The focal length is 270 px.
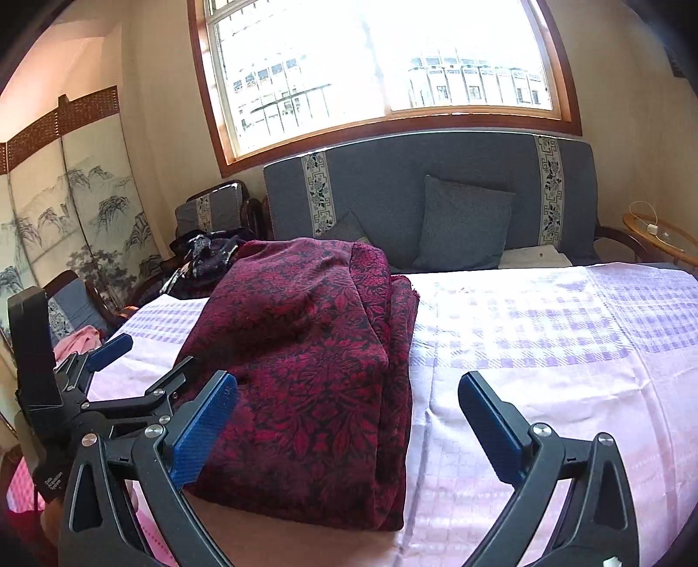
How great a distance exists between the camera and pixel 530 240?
0.97m

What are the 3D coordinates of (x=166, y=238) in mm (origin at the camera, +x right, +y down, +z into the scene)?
(-1342, -428, 1621)

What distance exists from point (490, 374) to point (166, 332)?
46.9cm

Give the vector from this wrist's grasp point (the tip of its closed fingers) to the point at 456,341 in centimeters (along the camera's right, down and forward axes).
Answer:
(10.3, 0.8, 11.7)

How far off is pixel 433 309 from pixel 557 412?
18.1 centimetres

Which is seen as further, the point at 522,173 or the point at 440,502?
the point at 522,173

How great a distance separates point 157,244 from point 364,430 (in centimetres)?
206.6

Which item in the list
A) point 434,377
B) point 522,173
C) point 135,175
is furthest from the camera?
point 135,175

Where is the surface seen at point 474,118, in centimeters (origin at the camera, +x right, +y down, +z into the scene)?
(58.6, -83.0, 95.6)

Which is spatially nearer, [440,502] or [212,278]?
[440,502]

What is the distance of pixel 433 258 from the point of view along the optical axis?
40.96 inches

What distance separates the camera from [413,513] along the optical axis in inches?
4.80

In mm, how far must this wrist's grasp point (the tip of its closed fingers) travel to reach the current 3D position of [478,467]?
115

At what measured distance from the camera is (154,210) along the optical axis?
149.7 centimetres

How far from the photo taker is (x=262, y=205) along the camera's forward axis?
1.41m

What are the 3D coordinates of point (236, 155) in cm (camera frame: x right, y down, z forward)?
(-70.6, -88.1, 141.2)

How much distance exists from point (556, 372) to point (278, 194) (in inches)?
51.39

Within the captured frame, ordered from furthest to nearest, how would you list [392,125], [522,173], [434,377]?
[392,125] → [522,173] → [434,377]

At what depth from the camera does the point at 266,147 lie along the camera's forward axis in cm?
130.5

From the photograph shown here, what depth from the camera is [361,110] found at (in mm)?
1225

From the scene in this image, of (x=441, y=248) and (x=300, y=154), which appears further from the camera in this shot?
(x=300, y=154)

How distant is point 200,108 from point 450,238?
1.60 m

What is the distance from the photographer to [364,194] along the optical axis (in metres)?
1.12

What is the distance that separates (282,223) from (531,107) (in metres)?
1.52

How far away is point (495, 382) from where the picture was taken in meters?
0.19

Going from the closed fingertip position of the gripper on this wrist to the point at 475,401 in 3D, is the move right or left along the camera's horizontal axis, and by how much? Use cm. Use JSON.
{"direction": "right", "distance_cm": 4.7}

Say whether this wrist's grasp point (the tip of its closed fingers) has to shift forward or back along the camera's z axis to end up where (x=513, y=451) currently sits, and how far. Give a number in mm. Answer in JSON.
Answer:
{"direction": "back", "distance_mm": 69}
